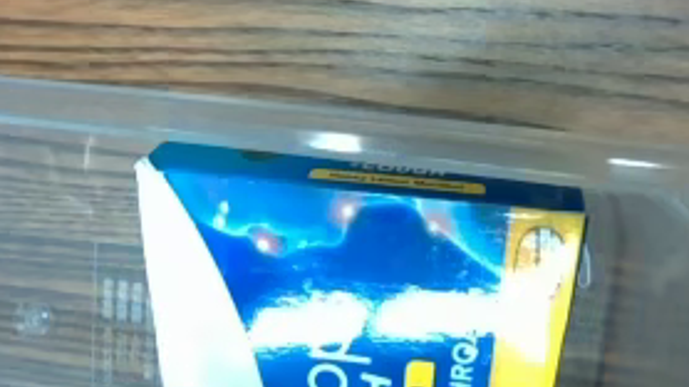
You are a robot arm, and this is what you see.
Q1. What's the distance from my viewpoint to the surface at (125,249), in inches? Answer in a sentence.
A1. The surface at (125,249) lies at roughly 8.2 inches from the camera.

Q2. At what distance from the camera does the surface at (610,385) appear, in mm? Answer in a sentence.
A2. In camera coordinates, the surface at (610,385) has a depth of 192 millimeters.

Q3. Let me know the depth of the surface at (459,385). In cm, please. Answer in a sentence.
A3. From where the picture was taken, the surface at (459,385) is about 14.6 centimeters away.

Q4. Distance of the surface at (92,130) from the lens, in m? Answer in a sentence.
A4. The camera is separated from the surface at (92,130) by 0.206 meters.

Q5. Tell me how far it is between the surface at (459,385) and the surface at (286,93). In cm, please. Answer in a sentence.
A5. The surface at (459,385) and the surface at (286,93) are 8.6 centimeters apart.

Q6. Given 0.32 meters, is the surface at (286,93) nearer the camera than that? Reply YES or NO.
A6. YES.

